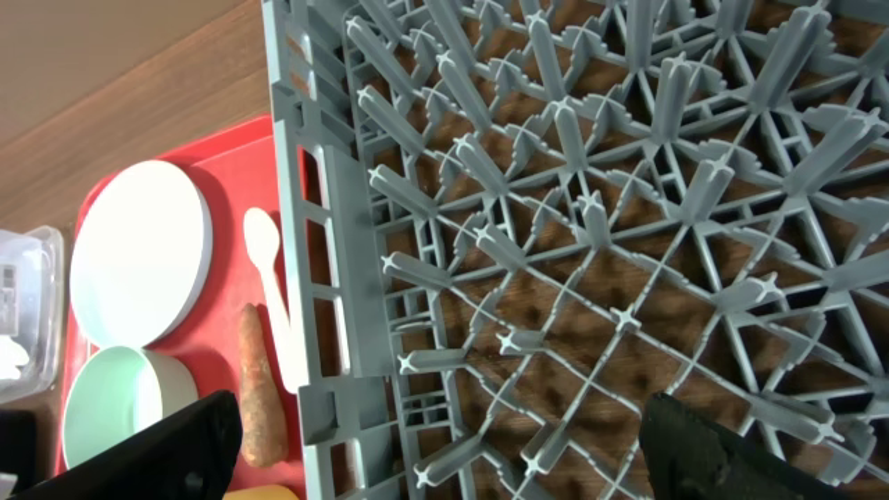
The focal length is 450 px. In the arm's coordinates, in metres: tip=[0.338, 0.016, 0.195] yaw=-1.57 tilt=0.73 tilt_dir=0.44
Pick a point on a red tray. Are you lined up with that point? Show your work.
Red tray: at (227, 161)
Going straight down, the gripper lands at: (555, 374)
Gap right in the image ≈ -0.293 m
Gap up in the image ≈ 0.184 m
Image right, in the arm's axes = (cos(yaw), sin(yaw)) = (cos(-1.57), sin(-1.57)) = (0.001, -1.000)
Image up, in the arm's axes = (-sin(yaw), cos(yaw)) = (1.000, 0.001)
Move = gap right × image right + gap up × image up = -0.293 × (0.001, -1.000) + 0.184 × (1.000, 0.001) = (0.184, 0.293) m
Target = tip + move = (0.338, 0.016) + (0.184, 0.293) = (0.522, 0.309) m
Length of the move = √(0.184² + 0.293²) = 0.346 m
Lined up (within 0.02 m)? 0.346 ≥ 0.02, so no
